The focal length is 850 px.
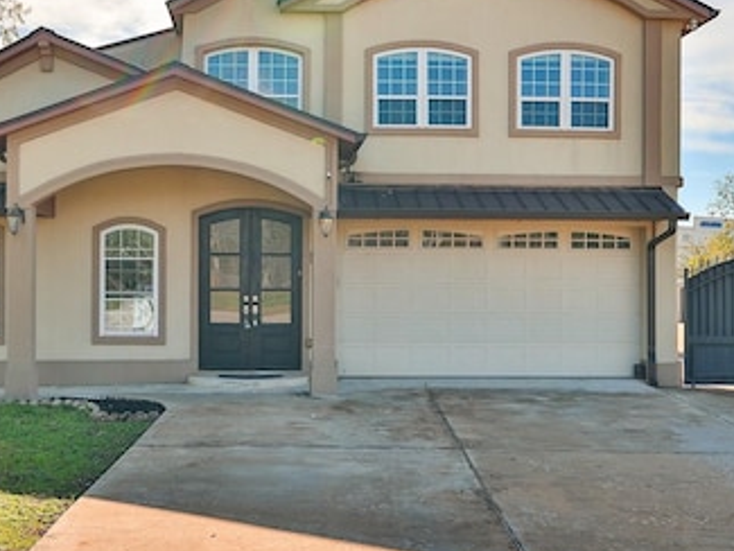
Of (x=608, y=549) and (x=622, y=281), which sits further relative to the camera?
(x=622, y=281)

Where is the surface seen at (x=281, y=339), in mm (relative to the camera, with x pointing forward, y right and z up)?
(13710, -1401, -1040)

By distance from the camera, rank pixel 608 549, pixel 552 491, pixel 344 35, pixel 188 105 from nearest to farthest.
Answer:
pixel 608 549, pixel 552 491, pixel 188 105, pixel 344 35

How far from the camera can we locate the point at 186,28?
46.3 ft

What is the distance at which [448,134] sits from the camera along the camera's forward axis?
1399cm

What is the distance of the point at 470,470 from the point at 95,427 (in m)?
4.52

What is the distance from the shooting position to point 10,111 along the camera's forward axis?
43.4ft

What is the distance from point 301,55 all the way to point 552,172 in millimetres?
4593

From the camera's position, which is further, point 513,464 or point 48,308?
point 48,308

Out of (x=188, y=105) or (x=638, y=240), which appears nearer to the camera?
(x=188, y=105)

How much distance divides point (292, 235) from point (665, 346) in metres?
6.39

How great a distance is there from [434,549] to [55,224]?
31.3ft

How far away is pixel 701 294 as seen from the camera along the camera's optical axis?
1400 cm

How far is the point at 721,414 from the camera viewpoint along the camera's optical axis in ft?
38.2

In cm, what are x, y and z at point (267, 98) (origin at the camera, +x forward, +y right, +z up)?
(1294, -153, 273)

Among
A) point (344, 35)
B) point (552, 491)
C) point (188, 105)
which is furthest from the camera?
point (344, 35)

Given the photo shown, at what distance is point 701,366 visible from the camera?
14.0m

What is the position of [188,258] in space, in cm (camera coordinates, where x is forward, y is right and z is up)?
(1342, -286, 28)

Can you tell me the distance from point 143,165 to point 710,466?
8094 mm

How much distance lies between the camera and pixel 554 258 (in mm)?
14333

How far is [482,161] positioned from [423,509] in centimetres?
829

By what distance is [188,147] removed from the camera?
1183cm

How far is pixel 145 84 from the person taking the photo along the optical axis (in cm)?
1157
